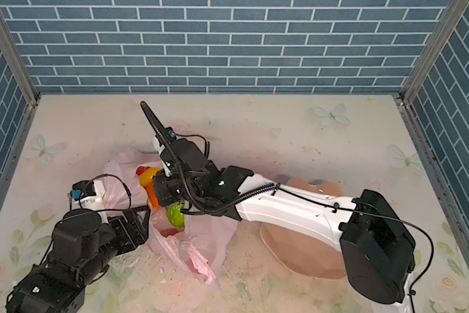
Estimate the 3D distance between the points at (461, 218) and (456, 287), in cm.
22.6
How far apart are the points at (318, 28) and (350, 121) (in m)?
0.299
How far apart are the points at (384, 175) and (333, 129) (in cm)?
19.5
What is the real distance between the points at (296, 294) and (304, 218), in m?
0.389
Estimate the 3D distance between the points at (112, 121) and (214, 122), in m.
0.304
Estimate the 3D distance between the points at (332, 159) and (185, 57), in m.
0.512
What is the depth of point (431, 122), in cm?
116.9
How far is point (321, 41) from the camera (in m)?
1.121
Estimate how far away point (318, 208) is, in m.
0.548
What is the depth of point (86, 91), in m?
1.277
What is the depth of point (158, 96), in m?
1.258
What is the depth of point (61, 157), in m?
1.087
